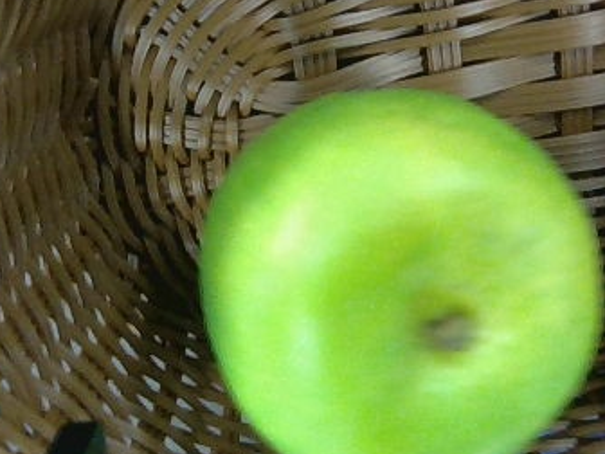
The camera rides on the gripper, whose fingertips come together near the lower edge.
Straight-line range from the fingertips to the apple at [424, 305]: three centimetres.
